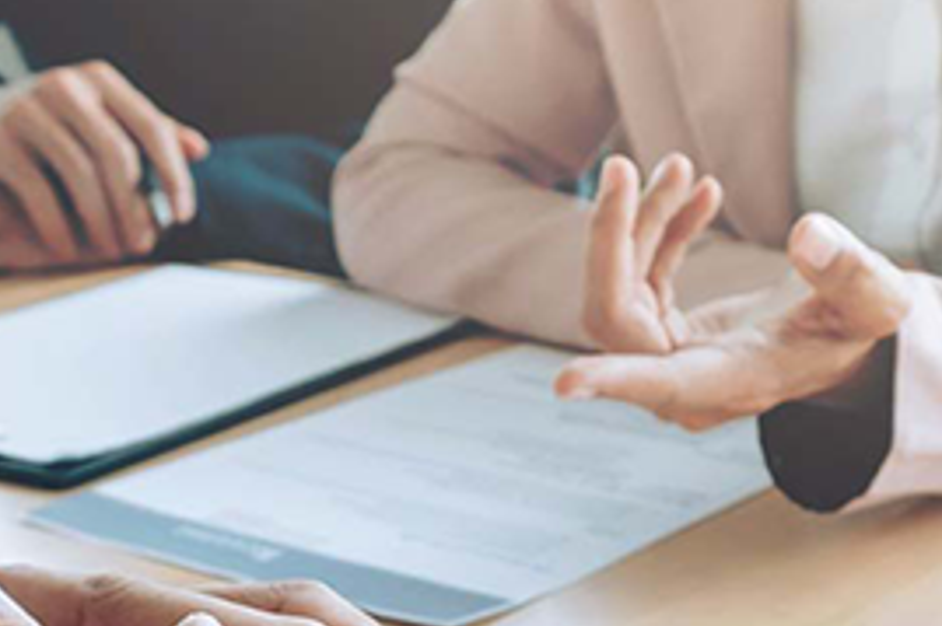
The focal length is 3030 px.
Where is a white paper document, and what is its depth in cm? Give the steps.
Pixel: (435, 494)
Endpoints: (43, 522), (765, 466)
Apparent size = √((765 - 43)² + (522 - 466)²) = 724 px
Real size ≈ 26.8 cm
Distance = focal length · real size / apparent size = 3030 · 26.8 / 724 = 112.2 cm
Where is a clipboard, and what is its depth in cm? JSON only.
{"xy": [92, 372], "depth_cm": 127.0}
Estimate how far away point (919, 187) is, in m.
1.365
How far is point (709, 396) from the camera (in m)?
1.073
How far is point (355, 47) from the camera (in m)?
1.865
